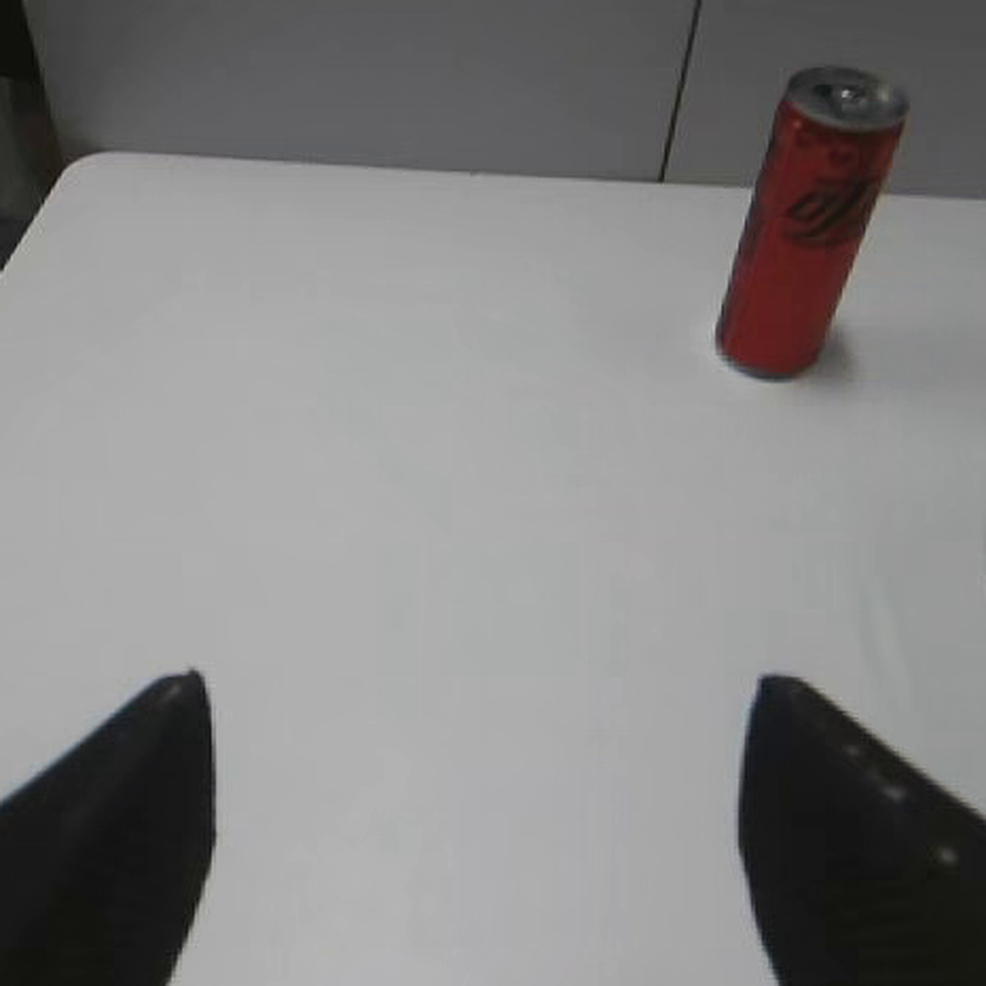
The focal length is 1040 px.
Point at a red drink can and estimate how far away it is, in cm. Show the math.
Position in the image: (807, 223)
Opposite edges: (758, 376), (856, 70)
Size in the image = √((856 − 758)² + (376 − 70)²) = 321 px
True size ≈ 14.8 cm
Depth = focal length × true size ÷ size in the image = 1040 × 14.8 ÷ 321 = 48.0 cm
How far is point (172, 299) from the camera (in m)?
0.565
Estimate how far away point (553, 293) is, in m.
0.580
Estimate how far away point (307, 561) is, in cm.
44.8
